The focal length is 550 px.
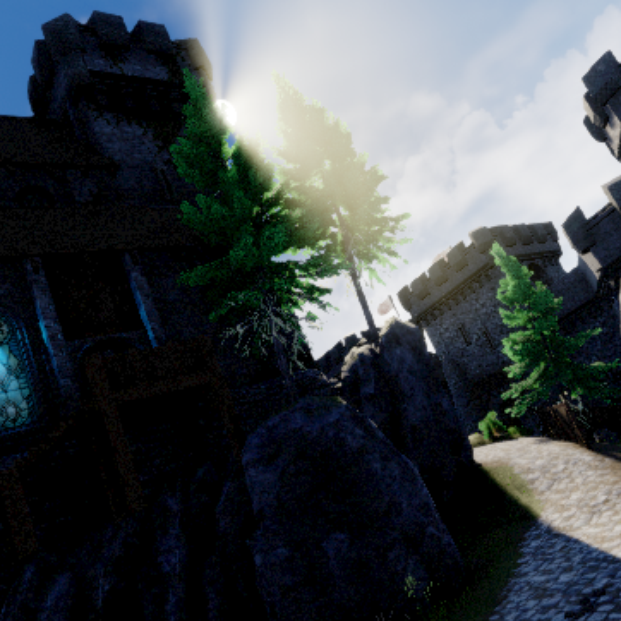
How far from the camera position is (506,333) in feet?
141

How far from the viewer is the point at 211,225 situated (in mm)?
18484

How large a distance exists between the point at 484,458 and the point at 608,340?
65.5 ft

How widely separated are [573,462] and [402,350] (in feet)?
25.0

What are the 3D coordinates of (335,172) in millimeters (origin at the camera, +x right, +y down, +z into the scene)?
(1158, -5757, 23160)

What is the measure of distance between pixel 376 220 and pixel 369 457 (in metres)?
11.3

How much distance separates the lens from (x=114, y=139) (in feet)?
86.1

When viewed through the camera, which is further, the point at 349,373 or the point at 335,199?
the point at 335,199

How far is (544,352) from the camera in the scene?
26.7 meters

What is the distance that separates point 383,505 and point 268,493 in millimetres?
3063

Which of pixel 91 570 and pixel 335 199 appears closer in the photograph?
pixel 91 570

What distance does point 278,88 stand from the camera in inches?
1001

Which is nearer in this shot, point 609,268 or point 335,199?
point 335,199

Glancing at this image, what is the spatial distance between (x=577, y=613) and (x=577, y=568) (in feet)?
9.01

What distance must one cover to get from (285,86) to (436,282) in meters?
25.8

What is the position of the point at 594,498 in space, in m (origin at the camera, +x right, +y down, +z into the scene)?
(8.69, 5.73, 15.80)

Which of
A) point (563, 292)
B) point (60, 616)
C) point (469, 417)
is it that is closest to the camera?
point (60, 616)

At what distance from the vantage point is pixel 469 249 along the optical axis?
4420 cm

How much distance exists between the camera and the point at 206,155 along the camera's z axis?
19.5 metres

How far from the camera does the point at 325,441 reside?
14.4 metres

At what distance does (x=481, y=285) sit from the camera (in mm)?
44083

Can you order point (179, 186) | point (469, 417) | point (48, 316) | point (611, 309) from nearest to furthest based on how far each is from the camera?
1. point (48, 316)
2. point (179, 186)
3. point (611, 309)
4. point (469, 417)

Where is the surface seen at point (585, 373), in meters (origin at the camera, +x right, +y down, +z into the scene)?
(14.30, 3.24, 27.02)
